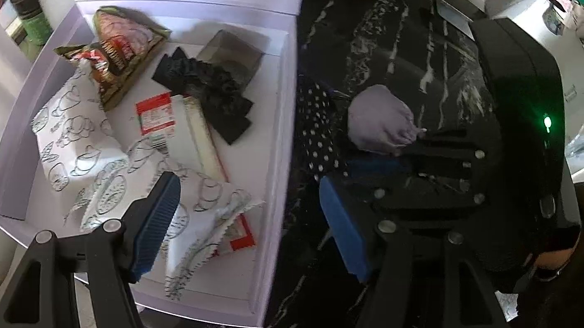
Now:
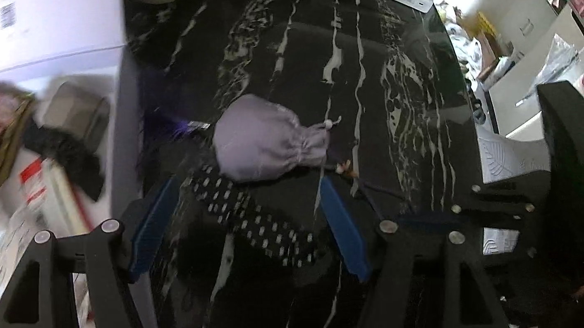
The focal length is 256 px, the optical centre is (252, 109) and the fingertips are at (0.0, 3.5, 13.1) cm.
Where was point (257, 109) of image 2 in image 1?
[388, 98]
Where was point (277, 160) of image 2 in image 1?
[391, 142]
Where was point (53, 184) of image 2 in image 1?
[187, 119]
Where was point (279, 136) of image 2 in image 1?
[399, 125]
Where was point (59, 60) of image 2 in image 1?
[224, 7]
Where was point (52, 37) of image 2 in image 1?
out of view
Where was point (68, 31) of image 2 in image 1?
out of view
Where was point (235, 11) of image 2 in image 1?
[353, 14]
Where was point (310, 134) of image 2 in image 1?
[416, 132]
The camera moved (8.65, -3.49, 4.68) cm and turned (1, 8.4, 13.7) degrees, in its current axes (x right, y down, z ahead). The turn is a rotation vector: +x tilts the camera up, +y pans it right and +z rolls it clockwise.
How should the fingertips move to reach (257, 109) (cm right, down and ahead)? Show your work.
Same point in image 1: (388, 98)
Lens distortion: too large to triangulate
Depth by eye ≈ 20.0 cm
Right of the camera = (x − centre x) × depth ÷ focal length = (257 − 252) × 20.0 ÷ 256 = 0.4 cm
Down from the camera = (y − centre y) × depth ÷ focal length = (109 − 109) × 20.0 ÷ 256 = 0.0 cm
From the fingertips = (right, down, depth) − fingertips = (0.4, 0.0, 20.0) − (0.0, 3.5, 13.1) = (0.4, -3.5, 6.9) cm
Between the fingers? no
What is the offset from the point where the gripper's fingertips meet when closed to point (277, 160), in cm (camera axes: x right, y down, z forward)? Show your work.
Same point in image 1: (391, 142)
Lens distortion: too large to triangulate
Depth by eye ≈ 18.0 cm
Right of the camera = (x − centre x) × depth ÷ focal length = (277 − 252) × 18.0 ÷ 256 = 1.8 cm
Down from the camera = (y − centre y) × depth ÷ focal length = (160 − 109) × 18.0 ÷ 256 = 3.6 cm
From the fingertips = (right, down, depth) − fingertips = (1.8, 3.6, 18.0) − (0.0, 3.5, 13.1) = (1.8, 0.1, 4.9) cm
Between the fingers? no
